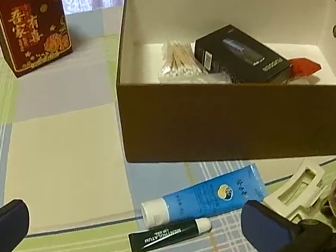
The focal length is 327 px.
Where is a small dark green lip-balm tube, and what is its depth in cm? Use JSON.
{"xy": [168, 235], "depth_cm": 31.0}
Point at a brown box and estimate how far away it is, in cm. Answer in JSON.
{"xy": [261, 124], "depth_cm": 32.4}
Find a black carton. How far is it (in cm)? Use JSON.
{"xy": [240, 58], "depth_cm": 43.1}
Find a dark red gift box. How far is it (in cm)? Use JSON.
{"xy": [30, 23], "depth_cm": 44.4}
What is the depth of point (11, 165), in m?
0.385
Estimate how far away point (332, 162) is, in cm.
35.9
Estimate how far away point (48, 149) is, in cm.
40.0
